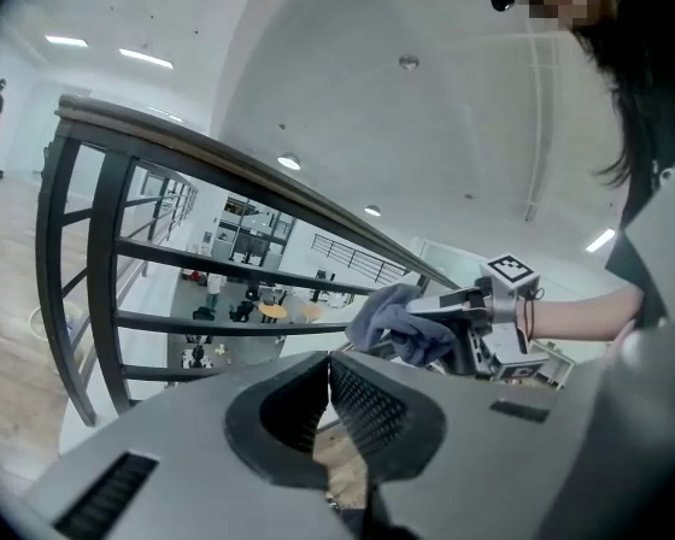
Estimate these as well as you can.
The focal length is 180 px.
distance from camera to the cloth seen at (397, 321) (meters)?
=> 0.252 meters
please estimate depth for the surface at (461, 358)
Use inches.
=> 9.5 inches
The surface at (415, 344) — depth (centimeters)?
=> 25.9 centimeters
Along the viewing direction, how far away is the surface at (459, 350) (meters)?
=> 0.244 meters
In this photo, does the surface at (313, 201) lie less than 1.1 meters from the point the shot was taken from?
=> yes
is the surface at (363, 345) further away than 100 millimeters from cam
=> yes
